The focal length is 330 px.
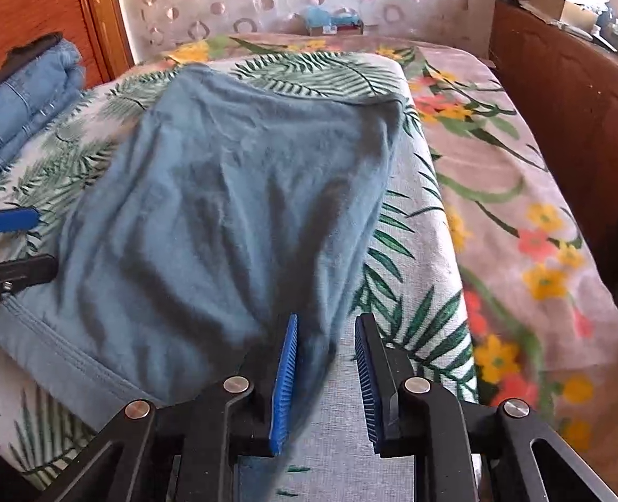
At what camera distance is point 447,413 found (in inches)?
2.60

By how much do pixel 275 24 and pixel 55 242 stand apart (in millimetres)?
2005

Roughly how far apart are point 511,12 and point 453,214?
1591mm

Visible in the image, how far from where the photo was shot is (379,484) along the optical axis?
9.4 centimetres

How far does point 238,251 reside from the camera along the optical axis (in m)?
0.160

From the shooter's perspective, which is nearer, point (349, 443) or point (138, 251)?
point (349, 443)

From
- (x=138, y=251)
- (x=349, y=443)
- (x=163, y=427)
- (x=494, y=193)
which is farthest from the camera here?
(x=494, y=193)

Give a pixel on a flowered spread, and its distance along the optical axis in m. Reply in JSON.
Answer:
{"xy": [515, 207], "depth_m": 0.522}

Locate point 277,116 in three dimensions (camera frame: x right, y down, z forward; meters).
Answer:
(-0.026, -0.106, 0.245)

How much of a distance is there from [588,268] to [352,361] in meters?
0.554

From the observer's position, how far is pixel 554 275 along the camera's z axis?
0.421 m

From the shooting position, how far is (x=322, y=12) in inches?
60.54

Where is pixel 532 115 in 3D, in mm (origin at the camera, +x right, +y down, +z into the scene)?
(1041, -632, 1187)

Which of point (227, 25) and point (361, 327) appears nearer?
point (361, 327)

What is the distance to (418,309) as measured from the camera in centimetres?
13.7

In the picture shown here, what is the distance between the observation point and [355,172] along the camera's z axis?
7.47 inches

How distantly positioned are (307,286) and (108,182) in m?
0.163

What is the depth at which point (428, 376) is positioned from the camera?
11.6 cm
